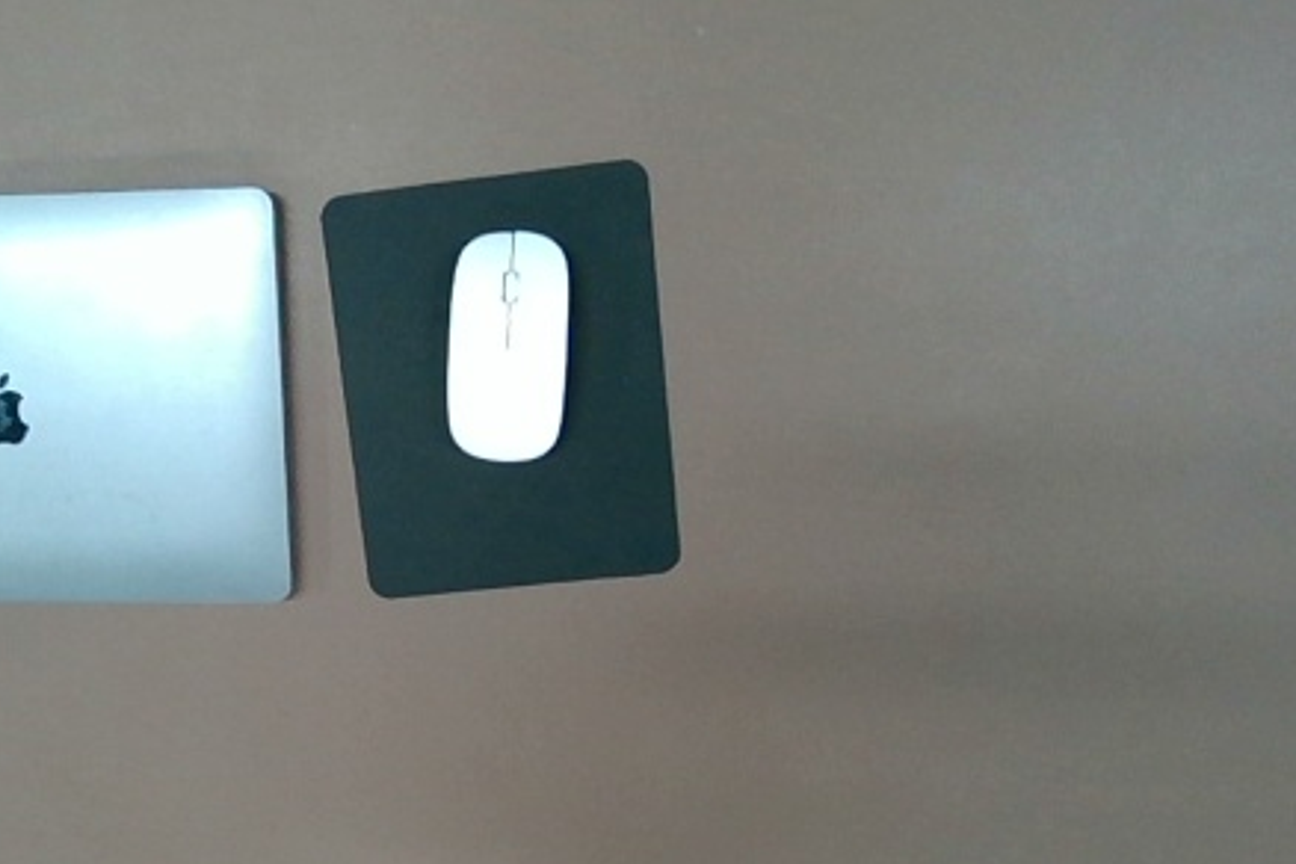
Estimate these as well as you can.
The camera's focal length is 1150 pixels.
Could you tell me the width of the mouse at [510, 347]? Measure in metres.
The mouse at [510, 347]: about 0.060 m.

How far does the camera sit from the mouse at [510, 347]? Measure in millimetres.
572 mm or so.

